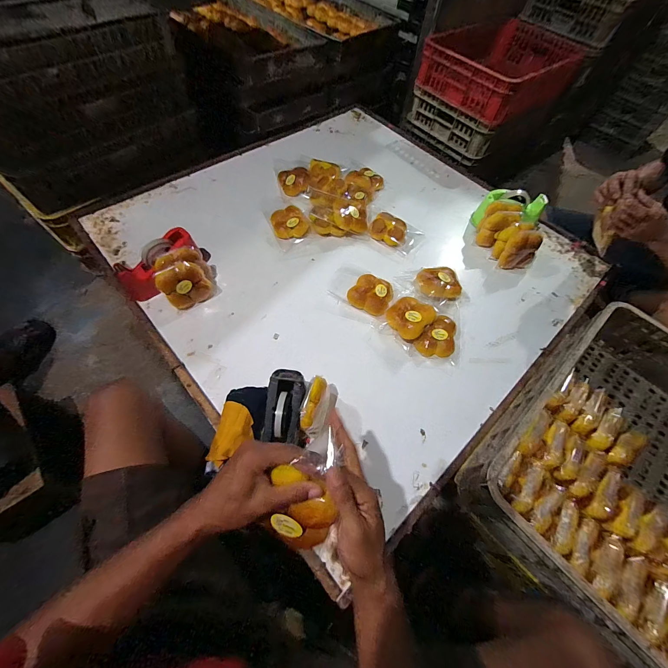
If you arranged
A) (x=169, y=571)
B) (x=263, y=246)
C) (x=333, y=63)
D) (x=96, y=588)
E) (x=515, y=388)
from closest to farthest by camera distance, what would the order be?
1. (x=96, y=588)
2. (x=169, y=571)
3. (x=515, y=388)
4. (x=263, y=246)
5. (x=333, y=63)

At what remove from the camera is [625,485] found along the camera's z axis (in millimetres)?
529

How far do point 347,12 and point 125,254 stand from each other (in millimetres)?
1411

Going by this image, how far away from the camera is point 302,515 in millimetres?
338

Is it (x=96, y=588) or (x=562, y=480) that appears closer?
(x=96, y=588)

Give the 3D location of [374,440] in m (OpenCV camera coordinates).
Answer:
(0.088, 0.231, 0.642)

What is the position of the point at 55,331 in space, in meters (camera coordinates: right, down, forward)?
(-0.909, -0.008, 0.972)

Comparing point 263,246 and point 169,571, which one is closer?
point 169,571

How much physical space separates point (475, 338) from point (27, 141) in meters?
1.305

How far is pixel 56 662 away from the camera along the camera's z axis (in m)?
0.270

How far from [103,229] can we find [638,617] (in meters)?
1.408

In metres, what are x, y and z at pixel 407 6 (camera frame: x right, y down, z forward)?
(0.294, -1.308, 1.190)

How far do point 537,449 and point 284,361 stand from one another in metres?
0.546

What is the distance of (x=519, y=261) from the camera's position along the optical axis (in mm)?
885

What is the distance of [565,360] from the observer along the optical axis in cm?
61.7

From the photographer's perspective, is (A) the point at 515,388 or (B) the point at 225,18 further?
(B) the point at 225,18

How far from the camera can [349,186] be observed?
0.952 meters

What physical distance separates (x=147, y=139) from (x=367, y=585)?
4.168 ft

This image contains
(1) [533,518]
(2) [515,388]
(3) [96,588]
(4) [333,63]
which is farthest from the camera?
(4) [333,63]

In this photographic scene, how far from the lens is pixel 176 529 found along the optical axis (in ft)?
1.009

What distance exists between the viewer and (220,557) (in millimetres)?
487

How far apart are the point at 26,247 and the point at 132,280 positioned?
76.9 centimetres

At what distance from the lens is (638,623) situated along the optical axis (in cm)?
43.4
